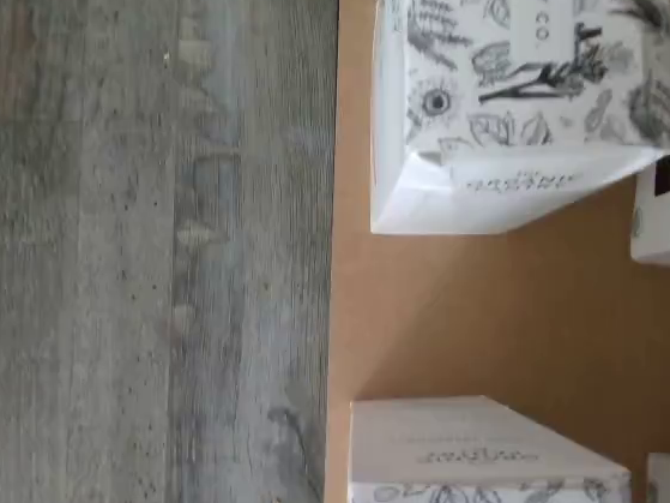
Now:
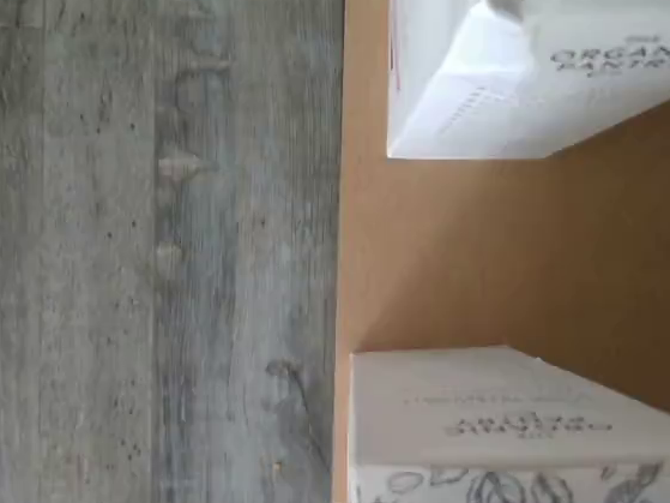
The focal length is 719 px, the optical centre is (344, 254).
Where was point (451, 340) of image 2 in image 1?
[426, 389]
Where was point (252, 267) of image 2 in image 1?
[256, 325]
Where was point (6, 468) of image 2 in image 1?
out of view
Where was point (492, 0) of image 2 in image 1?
[419, 153]
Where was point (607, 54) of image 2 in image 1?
[506, 182]
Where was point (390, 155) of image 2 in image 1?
[374, 232]
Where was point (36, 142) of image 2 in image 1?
[72, 217]
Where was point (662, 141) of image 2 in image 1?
[601, 220]
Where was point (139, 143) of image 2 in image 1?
[160, 218]
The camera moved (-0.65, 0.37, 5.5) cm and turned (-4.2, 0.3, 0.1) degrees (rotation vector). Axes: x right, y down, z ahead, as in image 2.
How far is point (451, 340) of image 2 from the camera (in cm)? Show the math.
Match in image 1: (426, 389)
Lens distortion: small
With the camera's turn undone = (426, 389) rotated by (4.2, -0.3, -0.1) degrees = (421, 335)
Shift in x = 421 − 451 = -30 px
Pixels from centre = 421 − 344 = 77 px
Depth = (focal length × move right − pixels from centre × move ahead) / shift = (719 × (-0.65) − 77 × 5.5) / (-30) = (-467.35 − 423.5) / (-30) = -890.85 / (-30) = 29.7 cm
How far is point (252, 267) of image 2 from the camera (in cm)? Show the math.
Match in image 1: (256, 325)
Lens distortion: small
With the camera's turn undone = (256, 325) rotated by (4.2, -0.3, -0.1) degrees = (253, 272)
Shift in y = 272 − 267 = 5 px, too small to triangulate
Depth by eye ≈ 36.8 cm
